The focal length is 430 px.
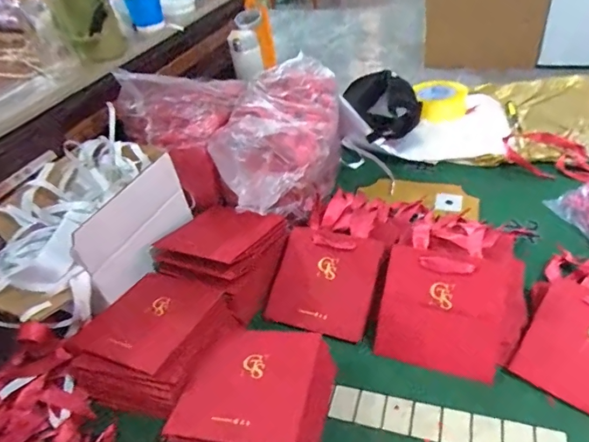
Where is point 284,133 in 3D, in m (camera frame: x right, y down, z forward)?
(-0.013, -0.126, 0.621)

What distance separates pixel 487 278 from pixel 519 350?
0.09m

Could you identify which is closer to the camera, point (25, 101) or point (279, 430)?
point (279, 430)

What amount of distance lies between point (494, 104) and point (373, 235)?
1.621 ft

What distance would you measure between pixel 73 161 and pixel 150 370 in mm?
329

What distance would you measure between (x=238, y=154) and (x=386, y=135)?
0.34 metres

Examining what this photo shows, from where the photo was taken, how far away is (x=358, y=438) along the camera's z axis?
1.514ft

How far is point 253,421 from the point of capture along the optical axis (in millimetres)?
448

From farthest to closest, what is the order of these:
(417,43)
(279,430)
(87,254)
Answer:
1. (417,43)
2. (87,254)
3. (279,430)

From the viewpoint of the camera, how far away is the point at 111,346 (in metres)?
0.55

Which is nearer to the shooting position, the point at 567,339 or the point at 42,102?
the point at 567,339

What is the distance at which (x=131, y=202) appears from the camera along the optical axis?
1.939 ft

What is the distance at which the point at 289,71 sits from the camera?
744 millimetres

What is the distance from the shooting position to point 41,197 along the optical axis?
63.6 centimetres

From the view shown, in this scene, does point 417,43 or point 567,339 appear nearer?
point 567,339

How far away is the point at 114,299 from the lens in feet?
2.02

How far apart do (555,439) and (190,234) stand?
532 millimetres

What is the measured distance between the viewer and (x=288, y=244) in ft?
2.05

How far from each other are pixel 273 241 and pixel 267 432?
0.860 ft

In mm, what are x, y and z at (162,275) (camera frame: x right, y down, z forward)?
(-183, 76, 619)

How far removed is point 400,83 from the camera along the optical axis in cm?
84.6

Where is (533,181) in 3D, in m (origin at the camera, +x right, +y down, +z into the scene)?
(0.429, -0.071, 0.745)

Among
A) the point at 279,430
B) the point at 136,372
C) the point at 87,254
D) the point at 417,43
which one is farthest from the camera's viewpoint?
the point at 417,43
